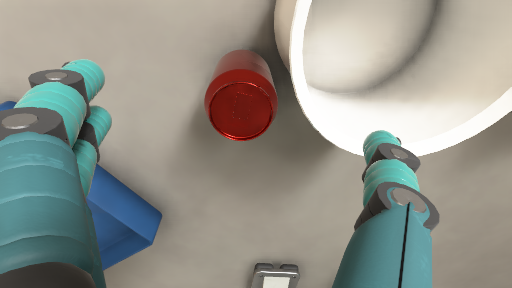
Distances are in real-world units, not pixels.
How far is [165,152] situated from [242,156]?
0.115 meters

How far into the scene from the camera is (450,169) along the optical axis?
16.01 inches

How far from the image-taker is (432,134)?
0.212 meters

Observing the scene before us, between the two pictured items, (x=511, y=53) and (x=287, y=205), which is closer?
(x=511, y=53)

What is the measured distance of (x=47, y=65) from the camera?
29.8 centimetres

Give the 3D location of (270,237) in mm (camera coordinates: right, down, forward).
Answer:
(28, 183, 485)

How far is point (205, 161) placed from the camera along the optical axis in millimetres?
382

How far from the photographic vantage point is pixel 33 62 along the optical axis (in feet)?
0.969

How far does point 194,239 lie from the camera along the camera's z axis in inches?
18.91

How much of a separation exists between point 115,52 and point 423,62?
0.357 metres

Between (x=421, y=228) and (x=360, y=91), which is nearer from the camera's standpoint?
(x=421, y=228)

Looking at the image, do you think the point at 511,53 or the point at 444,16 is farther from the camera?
the point at 444,16

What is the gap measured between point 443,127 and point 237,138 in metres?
0.181

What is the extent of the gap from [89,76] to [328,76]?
0.887ft

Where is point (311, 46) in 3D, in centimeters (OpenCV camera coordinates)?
(6.6, -11.5, 29.2)

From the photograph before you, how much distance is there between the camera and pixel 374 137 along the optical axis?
0.127 m

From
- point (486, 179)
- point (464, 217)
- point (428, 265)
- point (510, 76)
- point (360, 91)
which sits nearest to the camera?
point (428, 265)

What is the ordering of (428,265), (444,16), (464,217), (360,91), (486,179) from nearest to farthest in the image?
(428,265) → (444,16) → (360,91) → (486,179) → (464,217)

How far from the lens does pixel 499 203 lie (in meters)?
0.454

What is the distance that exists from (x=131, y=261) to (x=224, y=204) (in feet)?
0.843

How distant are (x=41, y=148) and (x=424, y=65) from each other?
0.336 meters

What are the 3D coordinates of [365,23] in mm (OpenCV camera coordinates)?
(124, -137, 281)

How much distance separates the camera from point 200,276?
1.802ft
